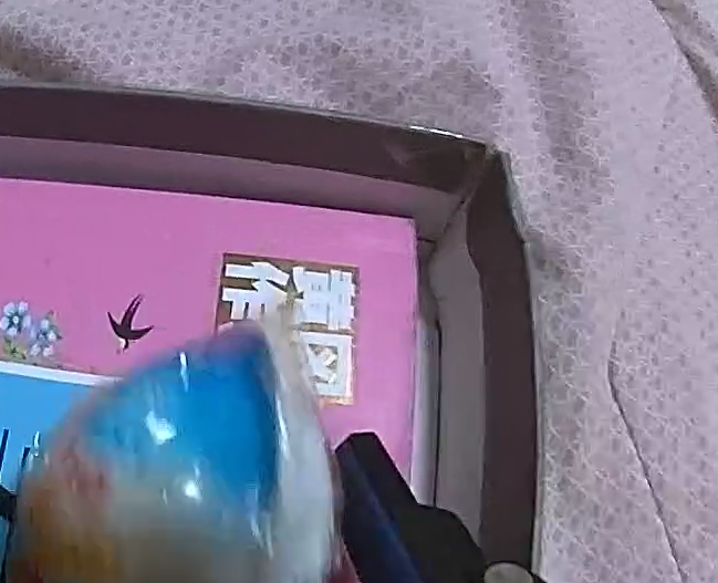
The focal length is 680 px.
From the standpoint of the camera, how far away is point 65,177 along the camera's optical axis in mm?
157

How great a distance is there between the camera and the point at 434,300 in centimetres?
16.4

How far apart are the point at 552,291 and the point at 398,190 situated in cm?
4.6

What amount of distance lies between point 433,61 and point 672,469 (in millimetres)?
127

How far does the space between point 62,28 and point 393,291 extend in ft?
0.388

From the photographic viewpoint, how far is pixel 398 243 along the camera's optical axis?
168 mm

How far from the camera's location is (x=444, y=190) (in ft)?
0.532

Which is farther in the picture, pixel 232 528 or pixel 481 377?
pixel 481 377

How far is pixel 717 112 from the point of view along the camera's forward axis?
21.2cm

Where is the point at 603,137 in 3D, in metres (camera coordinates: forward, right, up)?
(0.192, 0.076, 0.044)

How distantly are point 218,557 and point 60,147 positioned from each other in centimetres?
10.9

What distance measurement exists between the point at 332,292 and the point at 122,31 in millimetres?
96

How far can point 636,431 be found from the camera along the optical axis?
16.0 cm

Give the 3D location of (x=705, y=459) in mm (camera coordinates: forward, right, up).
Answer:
(162, 96, -43)

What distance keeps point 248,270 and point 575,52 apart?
0.424 feet

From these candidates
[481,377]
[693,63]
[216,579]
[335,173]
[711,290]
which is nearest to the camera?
[216,579]

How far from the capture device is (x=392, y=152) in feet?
0.509

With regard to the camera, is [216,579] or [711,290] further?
[711,290]

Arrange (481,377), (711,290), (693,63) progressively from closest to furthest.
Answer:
(481,377) → (711,290) → (693,63)

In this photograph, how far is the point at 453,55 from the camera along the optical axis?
0.622ft

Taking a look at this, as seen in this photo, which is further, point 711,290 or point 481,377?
point 711,290

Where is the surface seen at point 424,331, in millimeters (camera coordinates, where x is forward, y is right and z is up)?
(160, 16, -9)

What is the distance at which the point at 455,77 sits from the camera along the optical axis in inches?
7.34
